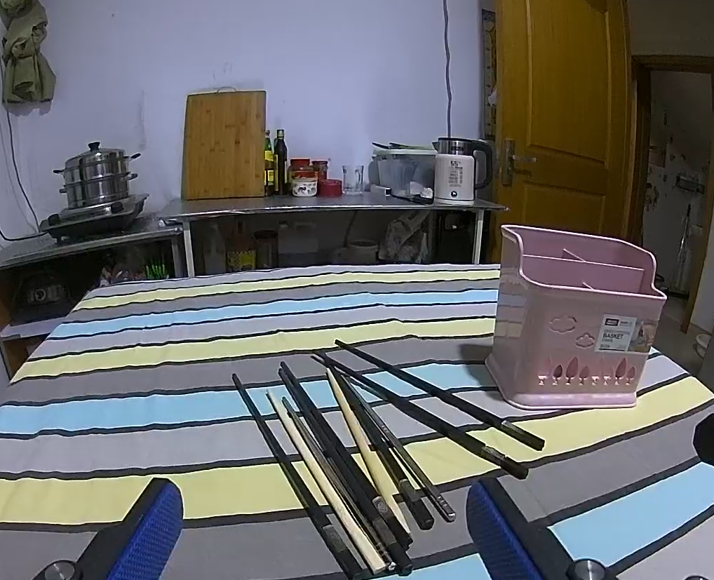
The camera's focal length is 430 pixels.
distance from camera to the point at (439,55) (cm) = 173
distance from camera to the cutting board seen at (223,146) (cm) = 156
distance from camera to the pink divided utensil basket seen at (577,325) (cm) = 32
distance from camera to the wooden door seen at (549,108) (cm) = 156
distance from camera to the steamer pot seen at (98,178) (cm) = 121
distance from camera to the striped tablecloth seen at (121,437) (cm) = 28
